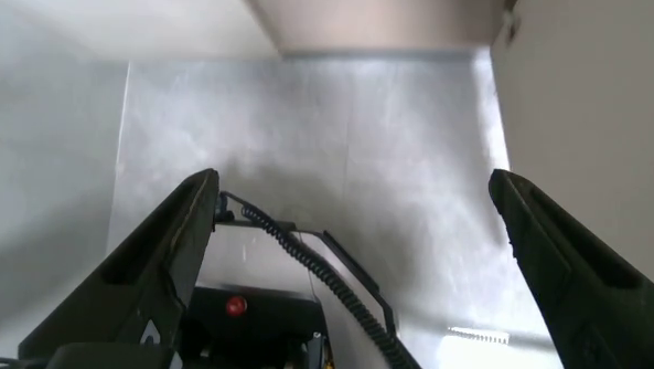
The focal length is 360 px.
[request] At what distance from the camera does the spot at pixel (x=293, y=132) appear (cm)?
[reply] 82.6 cm
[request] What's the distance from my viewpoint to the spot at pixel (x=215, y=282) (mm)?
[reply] 557 mm
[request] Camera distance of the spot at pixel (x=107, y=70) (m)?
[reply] 0.861 m
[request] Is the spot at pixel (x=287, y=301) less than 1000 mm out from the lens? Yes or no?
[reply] yes
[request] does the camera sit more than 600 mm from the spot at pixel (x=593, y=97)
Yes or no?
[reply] no
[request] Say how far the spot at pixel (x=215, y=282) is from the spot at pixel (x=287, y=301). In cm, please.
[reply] 11.7 cm
